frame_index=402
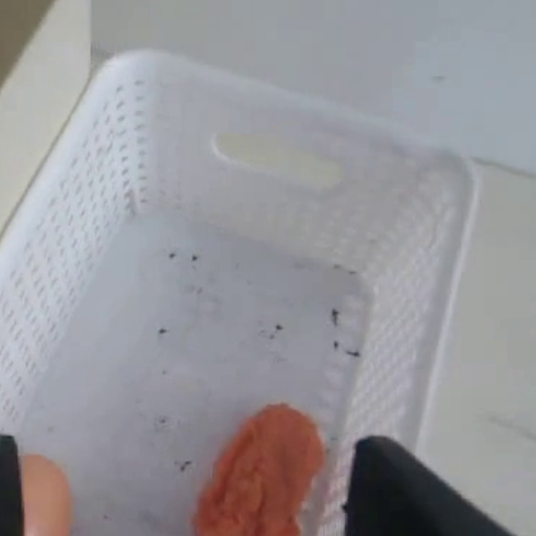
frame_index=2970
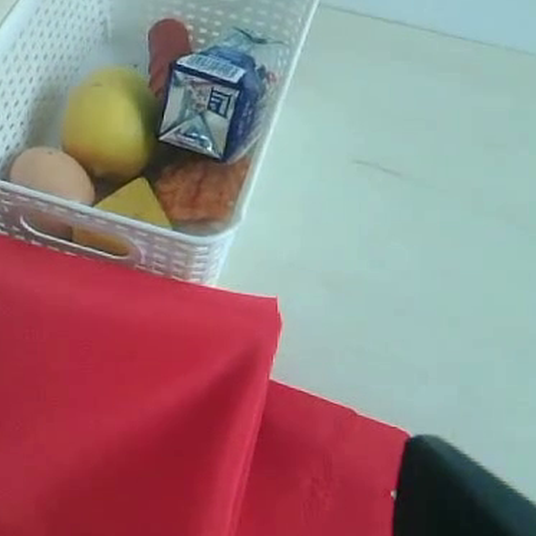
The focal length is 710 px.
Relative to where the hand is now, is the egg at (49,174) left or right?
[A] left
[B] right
A

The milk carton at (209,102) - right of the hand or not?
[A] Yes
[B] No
A

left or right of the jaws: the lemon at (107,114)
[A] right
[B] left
B

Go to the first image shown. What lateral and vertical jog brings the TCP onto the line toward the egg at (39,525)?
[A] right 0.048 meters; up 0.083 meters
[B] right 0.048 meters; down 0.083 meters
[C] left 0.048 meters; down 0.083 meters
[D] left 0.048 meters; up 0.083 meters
C

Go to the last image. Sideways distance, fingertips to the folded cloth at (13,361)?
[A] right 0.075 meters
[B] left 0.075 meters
B

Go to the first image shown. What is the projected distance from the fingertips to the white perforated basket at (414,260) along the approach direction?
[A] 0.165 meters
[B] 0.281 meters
A

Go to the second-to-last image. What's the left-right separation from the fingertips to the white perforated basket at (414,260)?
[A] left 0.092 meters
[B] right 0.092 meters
B

